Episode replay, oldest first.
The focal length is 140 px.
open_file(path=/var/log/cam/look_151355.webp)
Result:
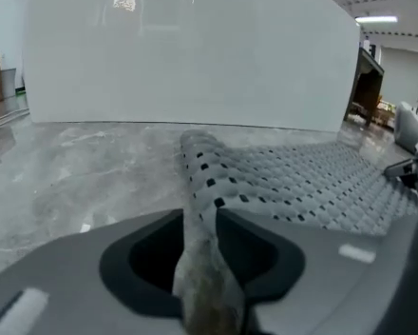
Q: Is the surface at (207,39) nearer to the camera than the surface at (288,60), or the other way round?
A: surface at (207,39)
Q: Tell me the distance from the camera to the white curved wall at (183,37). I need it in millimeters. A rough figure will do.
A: 258
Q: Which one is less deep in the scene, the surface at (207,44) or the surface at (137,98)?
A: surface at (207,44)
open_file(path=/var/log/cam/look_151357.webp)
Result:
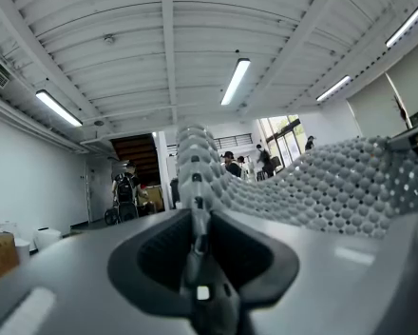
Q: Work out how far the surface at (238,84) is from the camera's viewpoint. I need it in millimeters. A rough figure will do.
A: 2061
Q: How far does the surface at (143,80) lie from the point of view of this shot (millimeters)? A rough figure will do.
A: 1875
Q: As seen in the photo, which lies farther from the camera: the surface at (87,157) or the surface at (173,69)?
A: surface at (87,157)
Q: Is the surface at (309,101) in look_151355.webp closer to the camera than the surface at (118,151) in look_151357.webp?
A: Yes.
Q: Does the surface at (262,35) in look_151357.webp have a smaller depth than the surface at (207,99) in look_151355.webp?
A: No.
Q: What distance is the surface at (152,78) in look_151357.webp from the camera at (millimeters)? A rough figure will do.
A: 1900
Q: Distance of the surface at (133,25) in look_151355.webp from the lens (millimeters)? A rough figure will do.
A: 210
